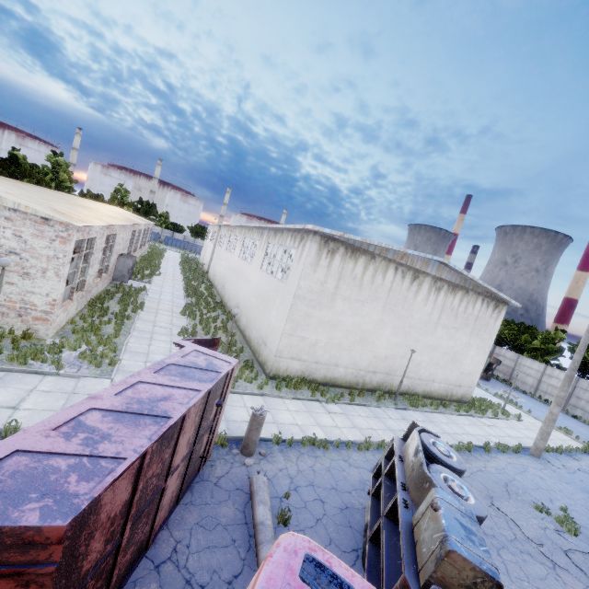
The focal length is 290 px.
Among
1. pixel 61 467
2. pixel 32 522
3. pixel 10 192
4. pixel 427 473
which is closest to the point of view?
pixel 32 522

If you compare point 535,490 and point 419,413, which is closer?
point 535,490

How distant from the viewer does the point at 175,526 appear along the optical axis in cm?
644

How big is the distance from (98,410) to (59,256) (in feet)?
33.9

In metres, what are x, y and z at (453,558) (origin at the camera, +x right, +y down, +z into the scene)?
(2.30, 3.82, 4.27)

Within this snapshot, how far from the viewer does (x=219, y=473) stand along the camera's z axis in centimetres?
827

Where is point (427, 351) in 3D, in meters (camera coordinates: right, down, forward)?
(8.68, 3.69, 19.22)

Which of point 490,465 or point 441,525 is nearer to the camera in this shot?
point 441,525

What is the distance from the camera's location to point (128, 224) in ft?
78.5

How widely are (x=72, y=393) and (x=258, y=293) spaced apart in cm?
1206

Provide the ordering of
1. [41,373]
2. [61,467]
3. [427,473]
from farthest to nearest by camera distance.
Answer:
1. [41,373]
2. [427,473]
3. [61,467]

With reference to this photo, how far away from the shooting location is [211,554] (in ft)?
20.1

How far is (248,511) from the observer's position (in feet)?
24.2

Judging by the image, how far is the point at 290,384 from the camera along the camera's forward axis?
14945mm

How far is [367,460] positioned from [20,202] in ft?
53.9

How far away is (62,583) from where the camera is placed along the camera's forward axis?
3.18 meters

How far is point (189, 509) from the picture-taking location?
273 inches

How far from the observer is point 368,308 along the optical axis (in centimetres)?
1672

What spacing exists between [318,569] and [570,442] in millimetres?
26707

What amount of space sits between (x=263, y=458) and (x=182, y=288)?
967 inches

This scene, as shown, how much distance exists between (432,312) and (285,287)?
9.65 meters

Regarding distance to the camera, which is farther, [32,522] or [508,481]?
[508,481]

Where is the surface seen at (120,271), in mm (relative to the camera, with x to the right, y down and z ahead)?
(-14712, -1902, 24844)
